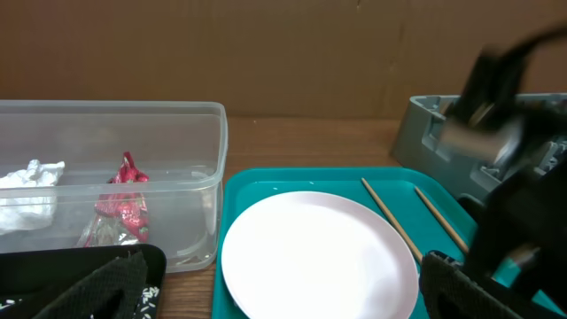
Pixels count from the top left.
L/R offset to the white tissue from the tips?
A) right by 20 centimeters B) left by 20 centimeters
B
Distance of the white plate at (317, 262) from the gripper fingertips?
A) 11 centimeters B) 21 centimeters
B
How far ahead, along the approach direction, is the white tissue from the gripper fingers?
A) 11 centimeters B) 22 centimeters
A
